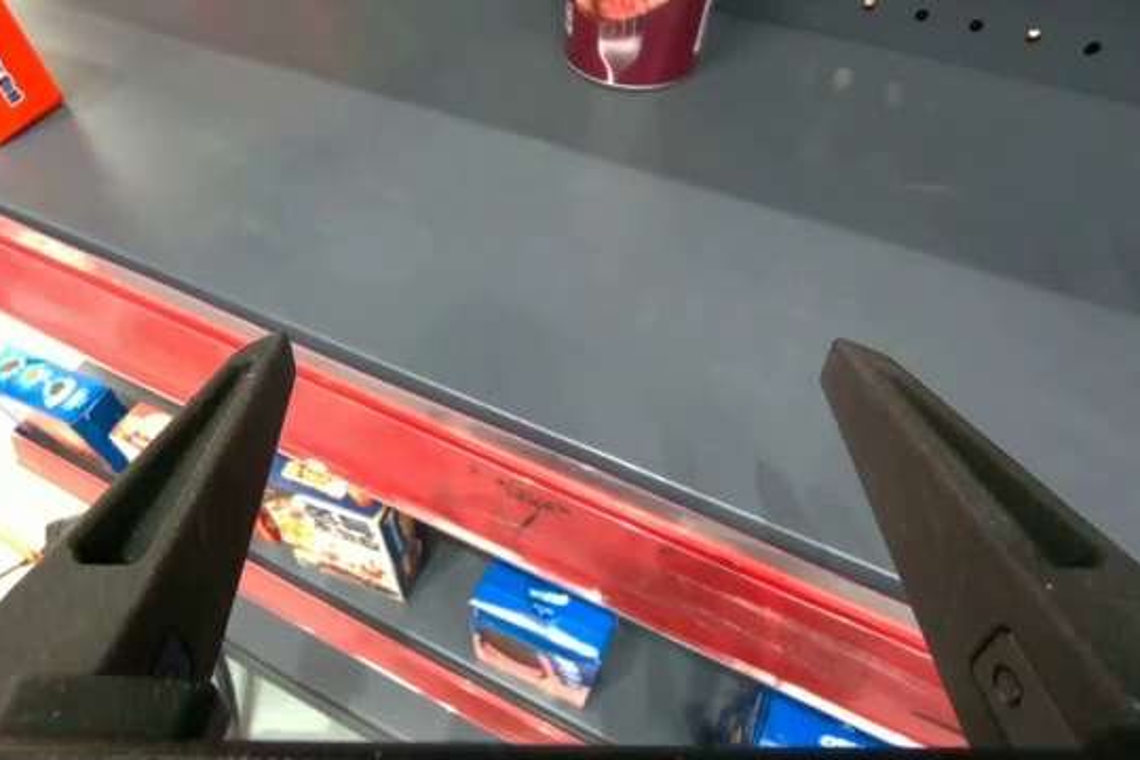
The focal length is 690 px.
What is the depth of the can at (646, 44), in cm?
35.3
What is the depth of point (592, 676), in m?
0.47
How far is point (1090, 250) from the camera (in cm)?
30.2
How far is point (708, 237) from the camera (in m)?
0.30
